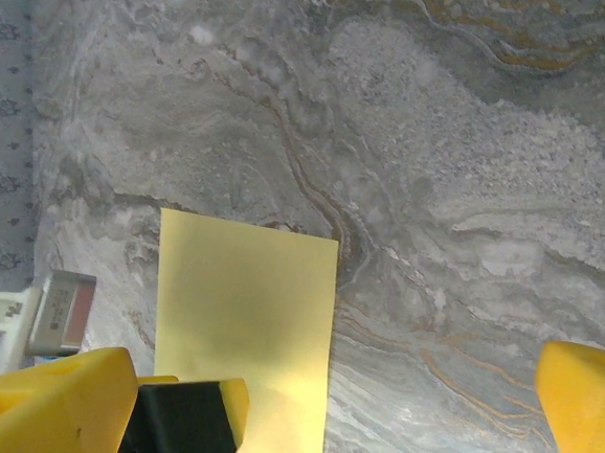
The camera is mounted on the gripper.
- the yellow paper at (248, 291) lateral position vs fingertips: 0.057 m left.
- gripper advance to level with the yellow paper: 0.157 m.
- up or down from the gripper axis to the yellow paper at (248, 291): Down.
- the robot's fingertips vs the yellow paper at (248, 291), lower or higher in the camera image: Lower.
